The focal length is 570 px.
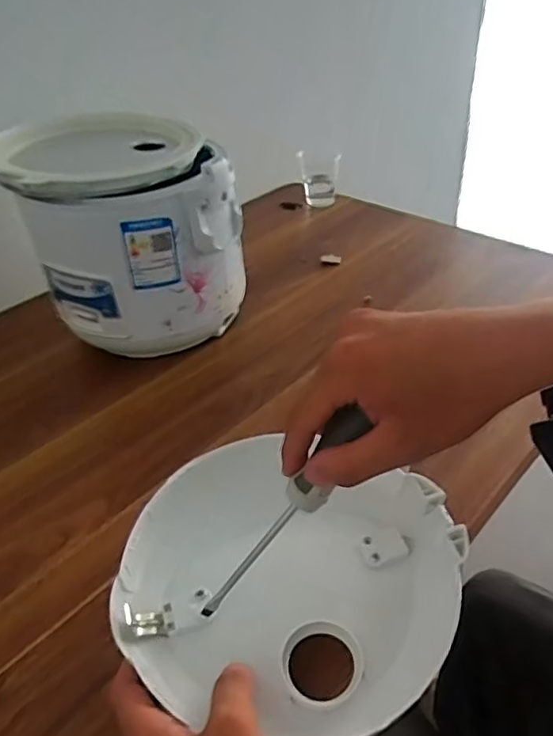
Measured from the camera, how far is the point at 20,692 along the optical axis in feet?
1.162

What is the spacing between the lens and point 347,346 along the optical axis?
253 millimetres

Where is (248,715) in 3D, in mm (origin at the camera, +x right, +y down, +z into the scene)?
(-13, 168, 264)

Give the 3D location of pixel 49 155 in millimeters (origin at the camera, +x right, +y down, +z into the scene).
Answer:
(-233, -218, 623)

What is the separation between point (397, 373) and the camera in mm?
248

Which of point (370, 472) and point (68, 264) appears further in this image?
point (68, 264)

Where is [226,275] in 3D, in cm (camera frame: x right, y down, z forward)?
(-5.1, -9.5, 60.7)

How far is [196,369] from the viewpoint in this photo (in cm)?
60.6

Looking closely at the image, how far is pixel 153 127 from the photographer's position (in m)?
0.648

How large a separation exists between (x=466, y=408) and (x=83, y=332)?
1.566 ft

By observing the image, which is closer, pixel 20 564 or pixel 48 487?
pixel 20 564

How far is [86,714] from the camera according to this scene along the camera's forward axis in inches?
13.33

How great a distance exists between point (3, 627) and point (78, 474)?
0.453ft

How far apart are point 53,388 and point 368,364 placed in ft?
1.445

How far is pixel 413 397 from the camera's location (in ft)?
0.812

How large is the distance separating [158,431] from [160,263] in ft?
0.524

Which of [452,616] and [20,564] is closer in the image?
[452,616]

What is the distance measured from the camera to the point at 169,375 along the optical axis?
1.957 feet

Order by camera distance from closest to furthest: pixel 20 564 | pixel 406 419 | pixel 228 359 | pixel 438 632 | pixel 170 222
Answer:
1. pixel 406 419
2. pixel 438 632
3. pixel 20 564
4. pixel 170 222
5. pixel 228 359

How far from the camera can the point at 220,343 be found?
64.5 centimetres

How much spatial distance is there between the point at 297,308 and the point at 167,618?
433 millimetres

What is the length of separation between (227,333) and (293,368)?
0.101 m

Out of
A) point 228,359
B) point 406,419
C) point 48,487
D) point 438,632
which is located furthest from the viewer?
point 228,359
